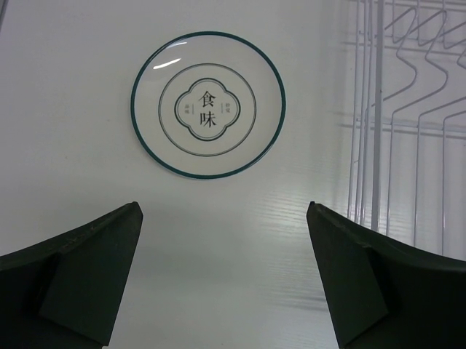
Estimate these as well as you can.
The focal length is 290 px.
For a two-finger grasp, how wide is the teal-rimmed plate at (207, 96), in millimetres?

approx. 188 millimetres

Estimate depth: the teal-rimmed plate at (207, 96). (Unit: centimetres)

approx. 35.0 centimetres

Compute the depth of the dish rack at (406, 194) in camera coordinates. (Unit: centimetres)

approx. 33.6 centimetres

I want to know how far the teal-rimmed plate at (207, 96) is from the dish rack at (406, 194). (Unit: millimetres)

approx. 266 millimetres

